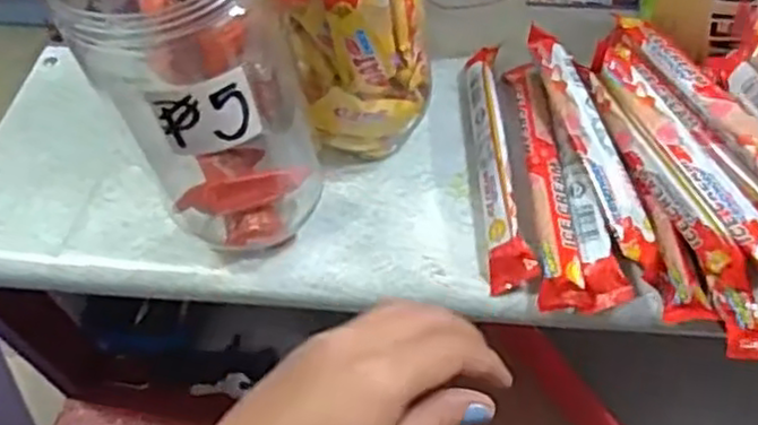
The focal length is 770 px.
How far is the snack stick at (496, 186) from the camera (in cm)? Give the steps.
Edges: (469, 56), (517, 291)
Actual span ≈ 15.3 cm
Apparent span = √((517 - 469)² + (291 - 56)²) = 240 px
Distance = focal length × actual span / apparent span = 770 × 15.3 / 240 = 49.1 cm
